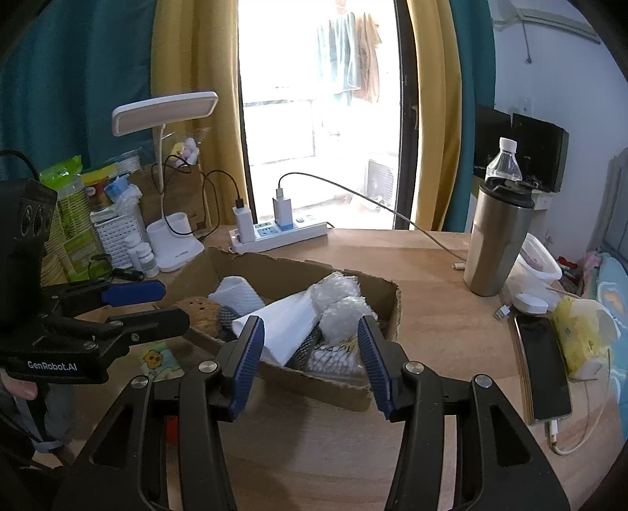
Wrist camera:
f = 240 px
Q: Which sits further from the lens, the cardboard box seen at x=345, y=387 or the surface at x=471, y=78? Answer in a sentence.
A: The surface at x=471, y=78, it's more distant.
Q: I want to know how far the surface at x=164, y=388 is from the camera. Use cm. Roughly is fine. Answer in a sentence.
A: It's about 7cm away.
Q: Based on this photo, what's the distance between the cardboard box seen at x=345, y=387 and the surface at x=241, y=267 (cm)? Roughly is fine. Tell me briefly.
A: Estimated: 22cm.
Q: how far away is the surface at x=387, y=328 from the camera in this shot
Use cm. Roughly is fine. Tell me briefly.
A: 24cm from the camera.
